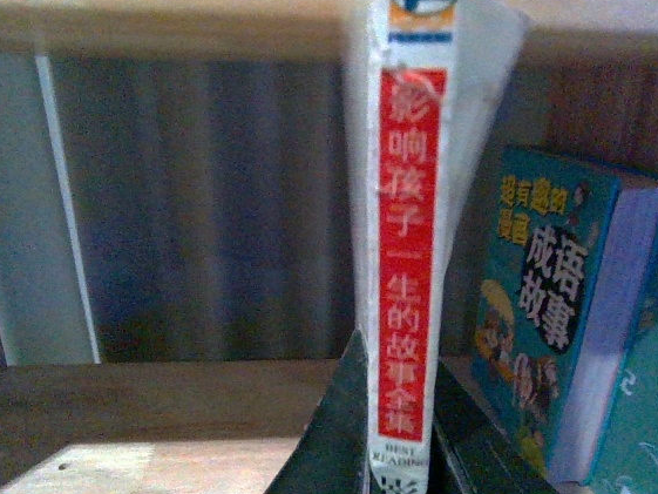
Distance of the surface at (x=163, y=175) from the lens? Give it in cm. about 55.3 cm
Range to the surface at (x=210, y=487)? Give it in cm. about 37.0 cm
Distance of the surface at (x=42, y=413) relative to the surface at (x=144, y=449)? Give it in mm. about 129 mm
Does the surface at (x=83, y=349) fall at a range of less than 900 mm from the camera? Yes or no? yes
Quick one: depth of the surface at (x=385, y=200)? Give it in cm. about 6.1 cm
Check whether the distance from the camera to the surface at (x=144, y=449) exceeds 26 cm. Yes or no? yes
